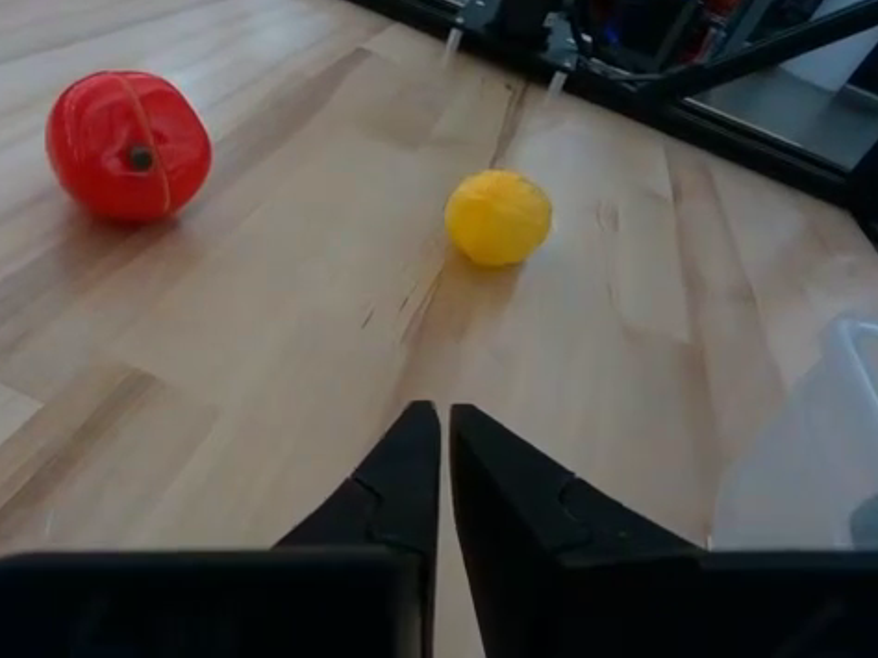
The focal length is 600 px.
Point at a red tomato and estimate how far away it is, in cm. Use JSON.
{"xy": [126, 145], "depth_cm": 21.8}
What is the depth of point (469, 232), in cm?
28.5
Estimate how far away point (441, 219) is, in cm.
32.9
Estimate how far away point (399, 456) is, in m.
0.08
